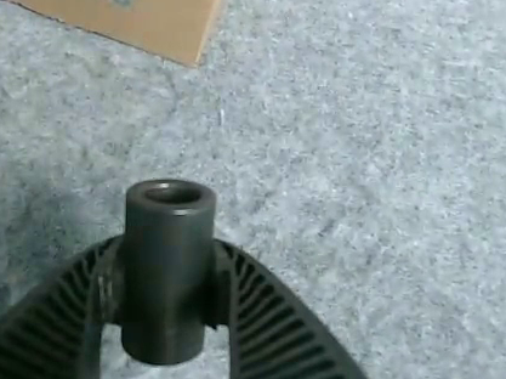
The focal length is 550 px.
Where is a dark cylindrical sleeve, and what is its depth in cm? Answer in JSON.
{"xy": [169, 262], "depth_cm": 11.4}
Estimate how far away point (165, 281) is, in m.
0.115
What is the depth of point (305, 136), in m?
0.237
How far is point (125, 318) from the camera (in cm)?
12.0
